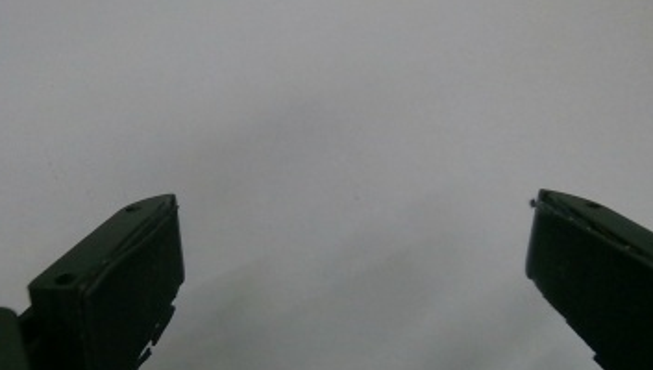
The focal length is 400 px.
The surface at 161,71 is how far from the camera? The surface at 161,71 sits 6.5 inches from the camera.
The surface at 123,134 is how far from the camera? The surface at 123,134 sits 5.8 inches from the camera.
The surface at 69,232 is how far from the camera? The surface at 69,232 sits 4.9 inches from the camera.
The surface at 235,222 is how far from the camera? The surface at 235,222 sits 5.2 inches from the camera.
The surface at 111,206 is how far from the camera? The surface at 111,206 sits 5.2 inches from the camera.
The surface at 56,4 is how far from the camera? The surface at 56,4 sits 7.3 inches from the camera.
